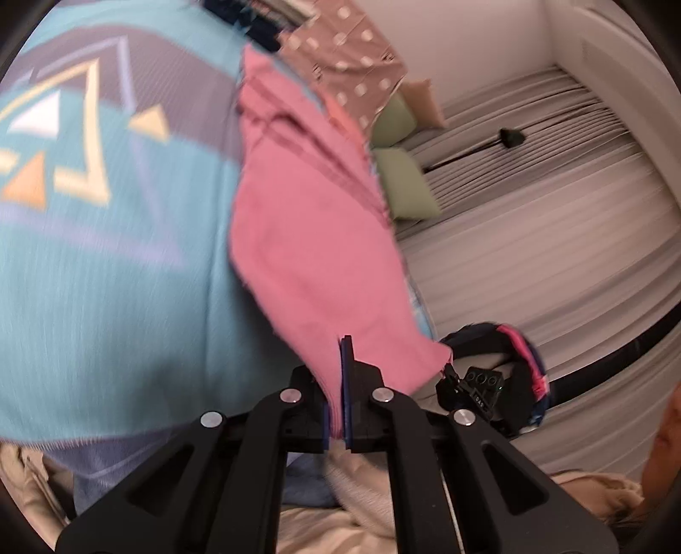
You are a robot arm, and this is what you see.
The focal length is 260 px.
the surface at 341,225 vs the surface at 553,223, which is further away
the surface at 553,223
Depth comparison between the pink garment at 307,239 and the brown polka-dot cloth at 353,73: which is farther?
the brown polka-dot cloth
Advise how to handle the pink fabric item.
Grip it gently and lift slowly.
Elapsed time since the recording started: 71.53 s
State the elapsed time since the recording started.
71.53 s
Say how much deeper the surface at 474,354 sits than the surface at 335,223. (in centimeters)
41.0 centimetres
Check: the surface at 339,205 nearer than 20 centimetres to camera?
no
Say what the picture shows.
A black gripper holds the edge of a pink piece of fabric on a blue patterned cover, with cushions, a polka-dot cloth and pale draped fabric in the background.
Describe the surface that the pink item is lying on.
It lies on a bed-like surface with a blue patterned cover.
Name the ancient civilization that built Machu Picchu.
The Inca
